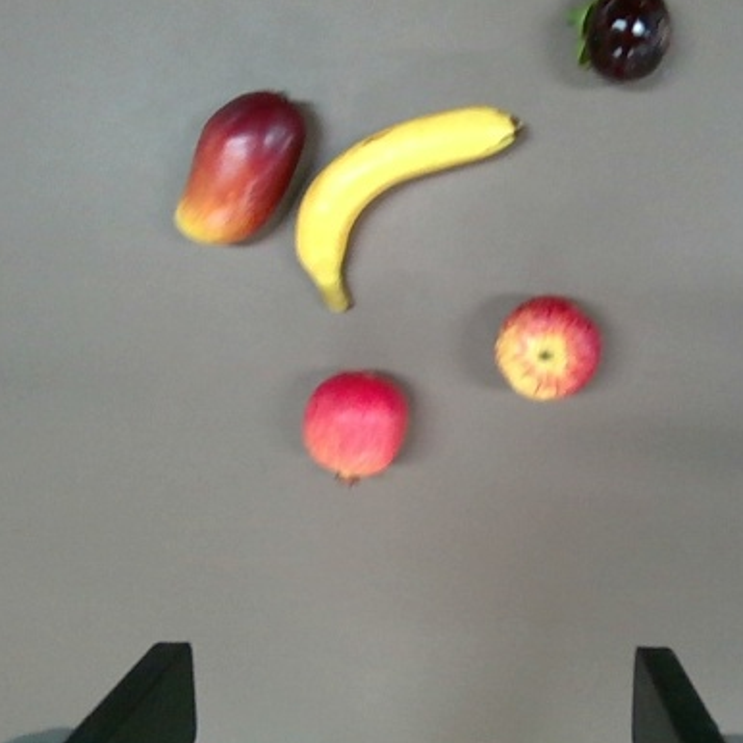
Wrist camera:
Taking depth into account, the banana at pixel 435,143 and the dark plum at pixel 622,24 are 14.1 cm apart.
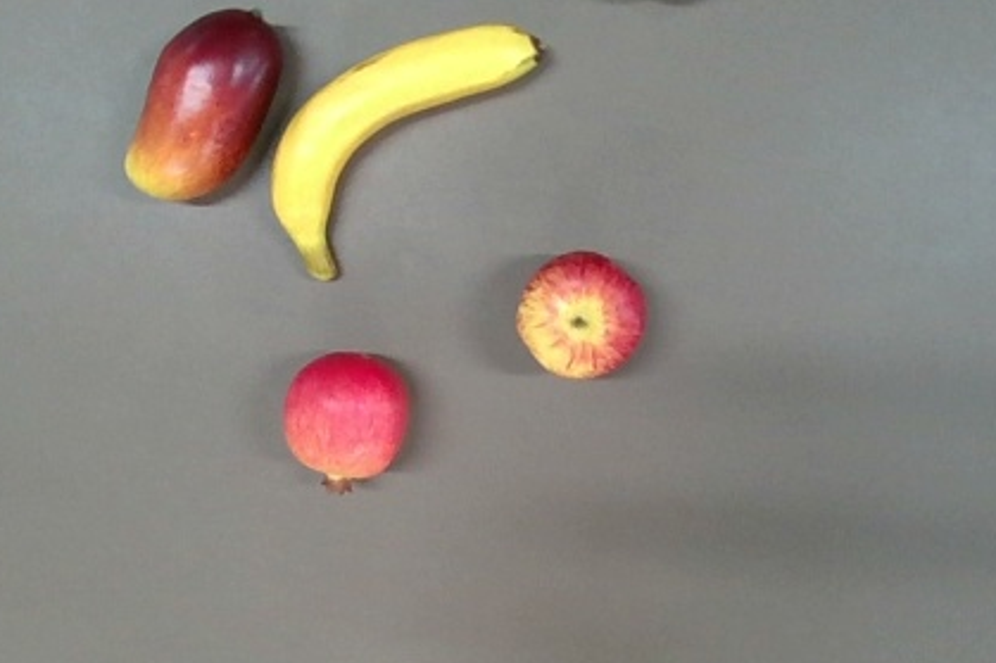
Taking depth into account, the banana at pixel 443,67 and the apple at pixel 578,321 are 16.4 cm apart.
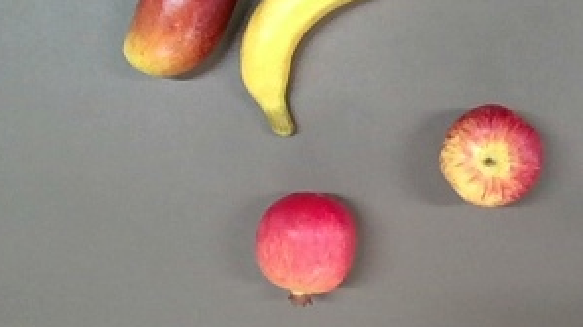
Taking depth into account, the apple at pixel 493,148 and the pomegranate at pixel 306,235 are 15.0 cm apart.
